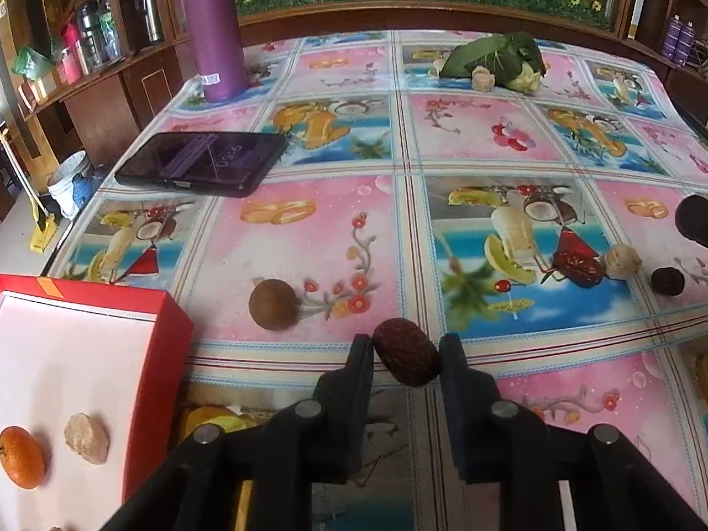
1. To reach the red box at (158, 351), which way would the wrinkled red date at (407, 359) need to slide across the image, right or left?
Left
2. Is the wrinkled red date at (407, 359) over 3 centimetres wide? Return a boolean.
False
